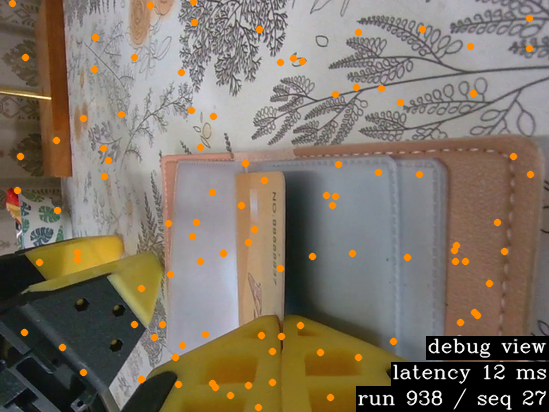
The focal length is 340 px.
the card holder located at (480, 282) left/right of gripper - Right.
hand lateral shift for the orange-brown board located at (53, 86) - 26.8 centimeters to the left.
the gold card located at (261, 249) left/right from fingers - 0.6 centimeters to the left.
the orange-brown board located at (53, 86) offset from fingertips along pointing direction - 35.5 centimeters.
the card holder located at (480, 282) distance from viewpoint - 6.5 centimeters.
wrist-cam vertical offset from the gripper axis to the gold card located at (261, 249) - 2.0 centimeters up.
